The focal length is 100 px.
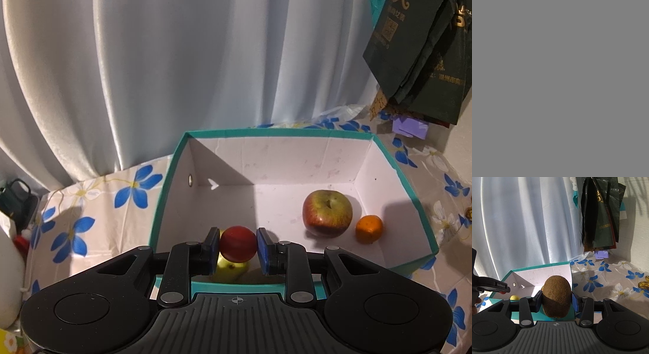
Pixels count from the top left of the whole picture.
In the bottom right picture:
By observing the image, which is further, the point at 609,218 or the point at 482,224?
the point at 482,224

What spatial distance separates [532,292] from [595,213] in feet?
1.448

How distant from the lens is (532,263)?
24.35 inches

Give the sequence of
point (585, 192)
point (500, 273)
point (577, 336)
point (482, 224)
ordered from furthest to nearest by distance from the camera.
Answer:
point (500, 273)
point (482, 224)
point (585, 192)
point (577, 336)

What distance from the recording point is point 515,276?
470mm

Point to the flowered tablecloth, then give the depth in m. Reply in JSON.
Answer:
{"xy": [602, 280], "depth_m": 0.432}

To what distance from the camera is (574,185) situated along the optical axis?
412mm

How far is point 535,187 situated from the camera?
42.6 cm

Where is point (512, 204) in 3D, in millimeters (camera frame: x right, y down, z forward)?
(-254, -331, 430)

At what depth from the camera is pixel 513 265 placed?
1.857ft

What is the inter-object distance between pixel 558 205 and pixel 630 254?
1.626 feet

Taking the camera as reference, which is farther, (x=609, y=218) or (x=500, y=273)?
(x=500, y=273)

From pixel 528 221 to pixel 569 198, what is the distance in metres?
0.271

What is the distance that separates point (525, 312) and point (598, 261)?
23.41 inches

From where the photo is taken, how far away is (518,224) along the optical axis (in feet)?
1.615

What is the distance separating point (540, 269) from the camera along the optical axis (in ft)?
1.474

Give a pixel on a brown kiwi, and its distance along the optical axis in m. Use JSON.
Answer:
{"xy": [556, 296], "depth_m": 0.111}

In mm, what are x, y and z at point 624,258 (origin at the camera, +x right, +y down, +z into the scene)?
(399, -47, 547)

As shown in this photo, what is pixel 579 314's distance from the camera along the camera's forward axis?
0.303m
